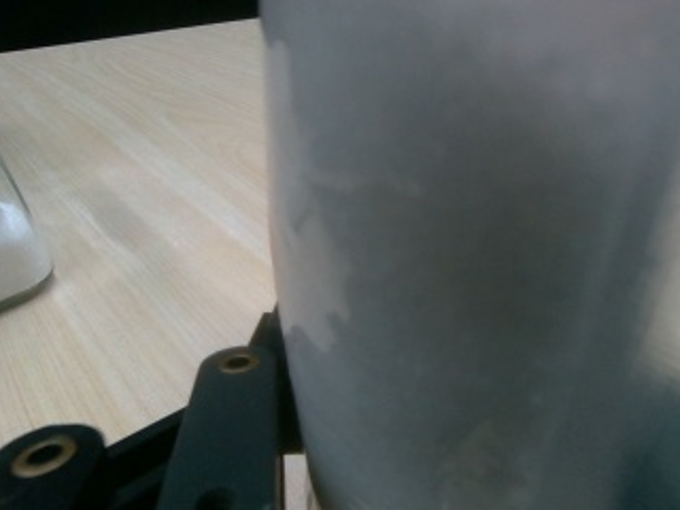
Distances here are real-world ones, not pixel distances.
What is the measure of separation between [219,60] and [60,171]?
251 mm

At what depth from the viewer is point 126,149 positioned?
326 mm

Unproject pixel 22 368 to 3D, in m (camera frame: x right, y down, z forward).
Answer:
(-0.117, 0.042, 0.178)

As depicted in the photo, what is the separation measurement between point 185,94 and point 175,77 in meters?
0.053

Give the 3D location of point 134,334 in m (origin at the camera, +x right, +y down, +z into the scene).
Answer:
(-0.082, 0.032, 0.191)

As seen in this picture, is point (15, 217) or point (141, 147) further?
point (141, 147)

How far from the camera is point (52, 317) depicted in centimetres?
19.9

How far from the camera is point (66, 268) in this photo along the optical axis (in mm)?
224

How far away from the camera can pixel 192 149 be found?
32.6 cm

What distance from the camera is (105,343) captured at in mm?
187

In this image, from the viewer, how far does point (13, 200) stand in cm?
19.2

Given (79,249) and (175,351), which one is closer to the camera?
(175,351)

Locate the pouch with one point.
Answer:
(557, 264)

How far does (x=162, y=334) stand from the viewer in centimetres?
19.1

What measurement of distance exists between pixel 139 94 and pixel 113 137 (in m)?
0.088

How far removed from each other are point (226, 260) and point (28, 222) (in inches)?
3.23

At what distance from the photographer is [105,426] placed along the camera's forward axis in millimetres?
158

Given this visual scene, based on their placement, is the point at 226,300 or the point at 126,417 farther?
the point at 226,300
